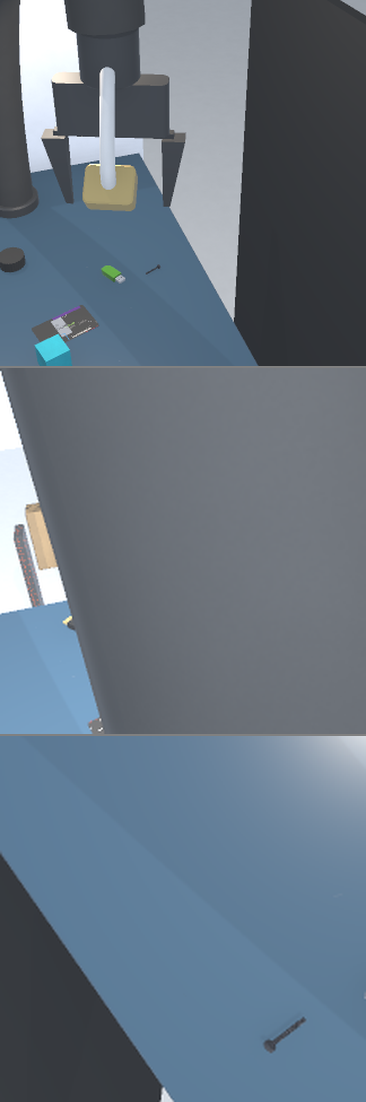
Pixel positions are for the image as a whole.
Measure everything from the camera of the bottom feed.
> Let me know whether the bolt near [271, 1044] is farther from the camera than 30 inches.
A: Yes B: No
B
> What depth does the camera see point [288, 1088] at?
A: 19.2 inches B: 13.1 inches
A
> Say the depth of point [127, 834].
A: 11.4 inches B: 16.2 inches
B
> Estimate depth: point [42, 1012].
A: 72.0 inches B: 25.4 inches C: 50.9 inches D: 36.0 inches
D
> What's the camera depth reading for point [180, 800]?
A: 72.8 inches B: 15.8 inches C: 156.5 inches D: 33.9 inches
B
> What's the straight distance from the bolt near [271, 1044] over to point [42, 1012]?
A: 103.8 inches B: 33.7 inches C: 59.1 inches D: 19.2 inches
D
